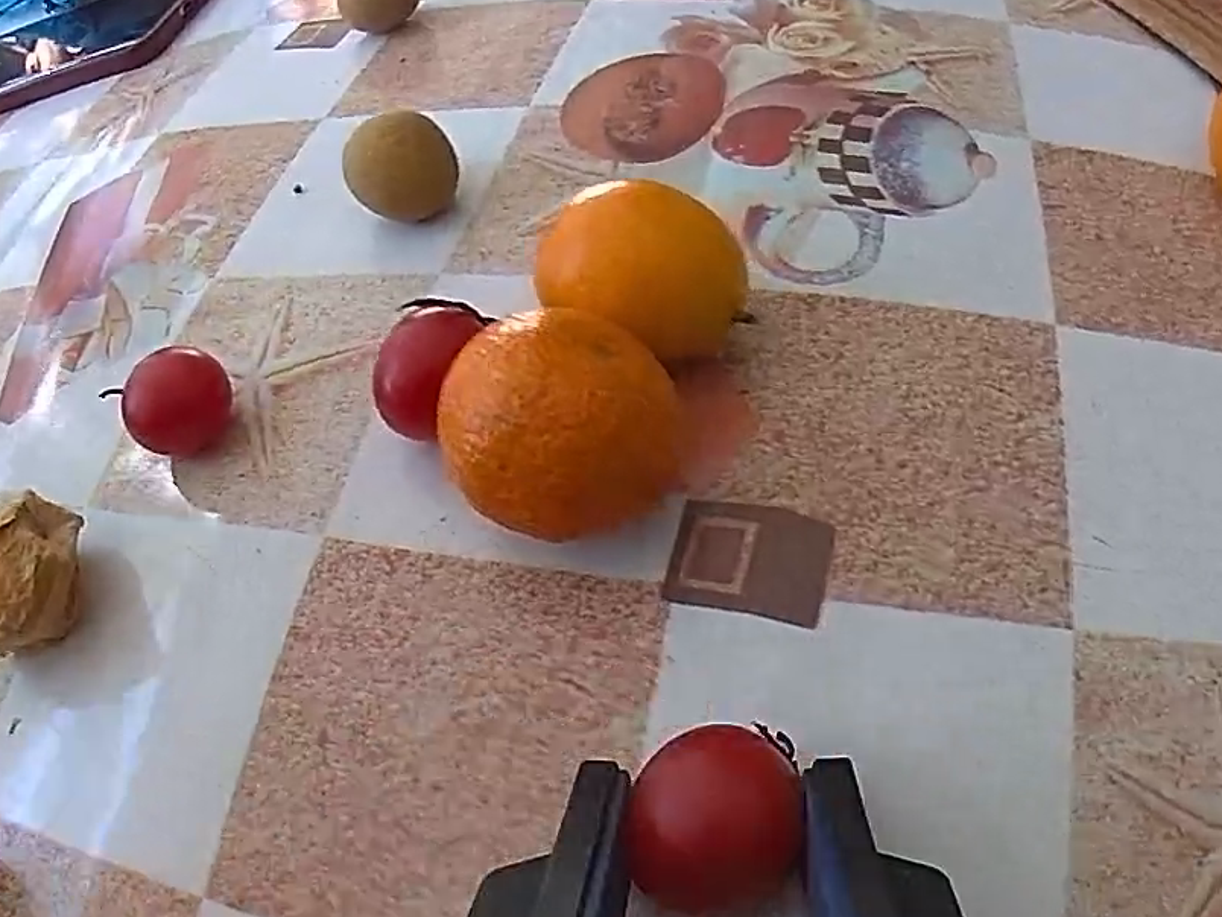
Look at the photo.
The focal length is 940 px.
In the real world, how wide is the orange near (558, 418)?
To fit around the orange near (558, 418), the fingers should spread 3.7 cm.

Quick one: depth of the orange near (558, 418)?
The orange near (558, 418) sits 13.1 cm from the camera.

Give me the range from the camera to the red fruit near (178, 397).
The red fruit near (178, 397) is at a depth of 15.6 cm.

Distance from the red tomato near (710, 823) to the red fruit near (178, 397)?
A string stretched from the red fruit near (178, 397) to the red tomato near (710, 823) would measure 12.8 cm.

